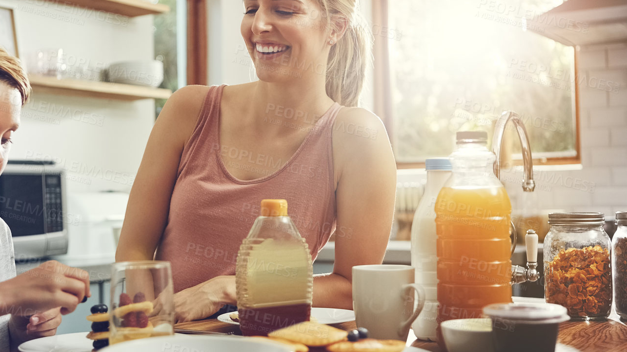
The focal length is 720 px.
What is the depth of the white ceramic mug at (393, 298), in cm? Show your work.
Opposite edges: (388, 264), (388, 339)
Physical size: about 9.5 cm
Size in the image = 339 - 264 = 75 px
Distance from the camera = focal length * physical size / size in the image = 720 * 9.5 / 75 = 91.2 cm
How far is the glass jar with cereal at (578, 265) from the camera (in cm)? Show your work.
Opposite edges: (578, 212), (578, 319)
Physical size: about 17.1 cm
Size in the image = 319 - 212 = 107 px
Distance from the camera = focal length * physical size / size in the image = 720 * 17.1 / 107 = 115.1 cm
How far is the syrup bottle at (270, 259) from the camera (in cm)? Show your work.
Opposite edges: (266, 199), (266, 336)
Physical size: about 17.6 cm
Size in the image = 336 - 199 = 137 px
Distance from the camera = focal length * physical size / size in the image = 720 * 17.6 / 137 = 92.5 cm
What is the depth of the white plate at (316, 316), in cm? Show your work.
Opposite edges: (218, 316), (355, 316)
Physical size: about 20.8 cm
Size in the image = 355 - 218 = 137 px
Distance from the camera = focal length * physical size / size in the image = 720 * 20.8 / 137 = 109.3 cm
